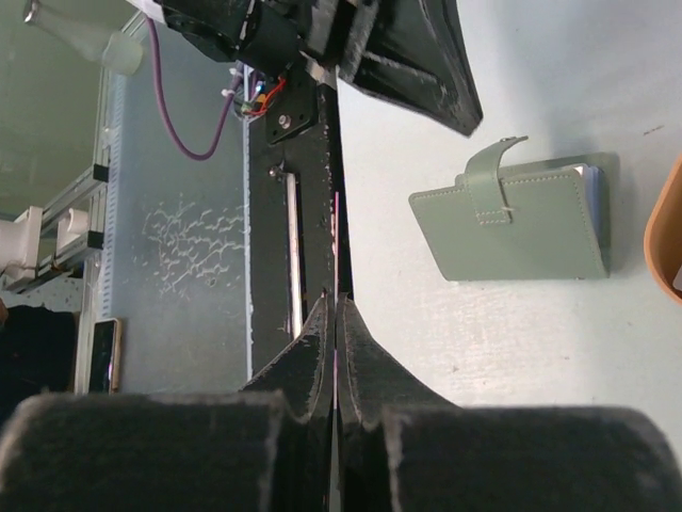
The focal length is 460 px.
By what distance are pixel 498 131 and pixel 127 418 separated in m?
0.346

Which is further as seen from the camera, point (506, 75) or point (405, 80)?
point (506, 75)

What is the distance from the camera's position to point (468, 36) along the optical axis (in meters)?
0.367

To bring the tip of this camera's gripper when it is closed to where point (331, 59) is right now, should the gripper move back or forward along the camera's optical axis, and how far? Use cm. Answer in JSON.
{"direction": "forward", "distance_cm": 10.4}

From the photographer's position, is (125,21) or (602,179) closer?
(602,179)

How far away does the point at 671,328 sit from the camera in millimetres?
250

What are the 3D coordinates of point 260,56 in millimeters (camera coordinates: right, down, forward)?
(-82, -204, 468)

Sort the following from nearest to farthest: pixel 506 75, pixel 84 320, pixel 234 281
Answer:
pixel 506 75, pixel 234 281, pixel 84 320

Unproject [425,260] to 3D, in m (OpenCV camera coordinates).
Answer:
(0.066, 0.004, 0.360)

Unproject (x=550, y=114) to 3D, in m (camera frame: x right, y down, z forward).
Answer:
(0.143, -0.097, 0.313)

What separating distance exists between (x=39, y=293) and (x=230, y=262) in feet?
2.372

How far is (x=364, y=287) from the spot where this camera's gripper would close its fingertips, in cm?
24.7

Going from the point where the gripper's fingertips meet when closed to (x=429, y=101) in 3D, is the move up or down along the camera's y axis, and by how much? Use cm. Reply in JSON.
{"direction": "up", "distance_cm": 10.6}

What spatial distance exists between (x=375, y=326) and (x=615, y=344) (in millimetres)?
174

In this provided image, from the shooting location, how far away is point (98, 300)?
0.738 m

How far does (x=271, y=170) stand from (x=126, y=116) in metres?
0.446

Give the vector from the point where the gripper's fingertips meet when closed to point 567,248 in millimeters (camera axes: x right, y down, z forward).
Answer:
(129, -21, 108)

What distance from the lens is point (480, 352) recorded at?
319 mm

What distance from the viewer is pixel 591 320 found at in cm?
27.7

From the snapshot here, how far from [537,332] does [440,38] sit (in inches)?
7.40

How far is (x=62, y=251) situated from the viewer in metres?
0.830

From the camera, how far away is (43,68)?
4.259 feet

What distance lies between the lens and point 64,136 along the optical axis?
156.7cm

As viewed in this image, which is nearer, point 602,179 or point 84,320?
point 602,179

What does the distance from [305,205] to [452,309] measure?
19.0cm

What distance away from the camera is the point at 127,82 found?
0.813 meters

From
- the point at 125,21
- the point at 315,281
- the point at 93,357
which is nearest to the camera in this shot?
the point at 315,281
